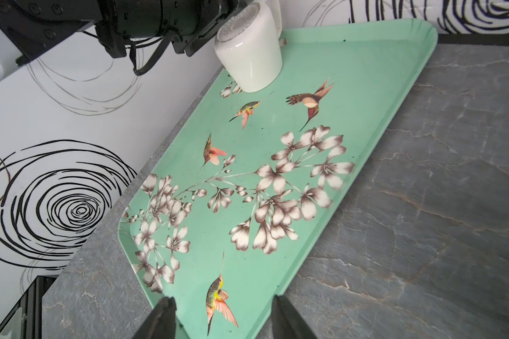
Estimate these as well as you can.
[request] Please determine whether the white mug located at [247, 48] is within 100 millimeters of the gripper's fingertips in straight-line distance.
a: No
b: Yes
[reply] a
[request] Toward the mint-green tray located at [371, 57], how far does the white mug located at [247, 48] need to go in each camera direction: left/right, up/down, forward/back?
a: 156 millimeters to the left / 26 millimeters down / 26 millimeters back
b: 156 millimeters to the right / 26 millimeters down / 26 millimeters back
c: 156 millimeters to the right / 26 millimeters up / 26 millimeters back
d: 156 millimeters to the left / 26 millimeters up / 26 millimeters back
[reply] b
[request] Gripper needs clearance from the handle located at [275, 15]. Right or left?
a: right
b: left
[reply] b
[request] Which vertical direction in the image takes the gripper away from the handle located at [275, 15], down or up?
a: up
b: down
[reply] b
